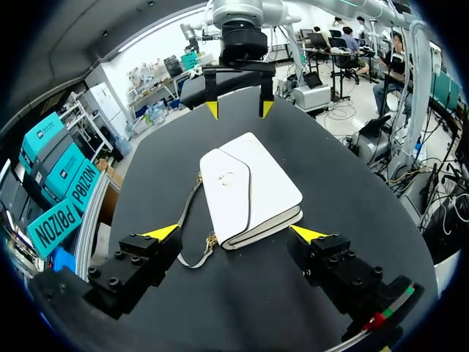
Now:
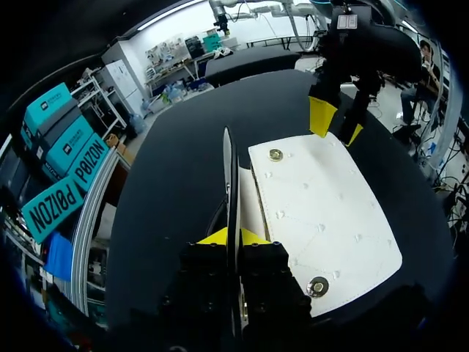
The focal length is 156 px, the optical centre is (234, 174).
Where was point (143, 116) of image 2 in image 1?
[128, 138]
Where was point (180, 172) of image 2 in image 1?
[158, 189]
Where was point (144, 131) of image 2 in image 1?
[130, 153]
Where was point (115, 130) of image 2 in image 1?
[102, 153]
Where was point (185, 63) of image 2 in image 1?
[165, 83]
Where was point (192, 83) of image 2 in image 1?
[172, 102]
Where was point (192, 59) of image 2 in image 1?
[171, 78]
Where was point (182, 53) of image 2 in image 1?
[162, 72]
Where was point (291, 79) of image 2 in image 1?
[249, 98]
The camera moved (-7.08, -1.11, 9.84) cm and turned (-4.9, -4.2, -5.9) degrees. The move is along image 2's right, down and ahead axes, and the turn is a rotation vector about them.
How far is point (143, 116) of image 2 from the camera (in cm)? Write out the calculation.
In image 1: (128, 138)
Lens distortion: too large to triangulate
Depth by eye ≈ 337.9 cm
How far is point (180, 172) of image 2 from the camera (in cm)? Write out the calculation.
In image 1: (158, 189)
Lens distortion: too large to triangulate
Depth by eye ≈ 32.7 cm
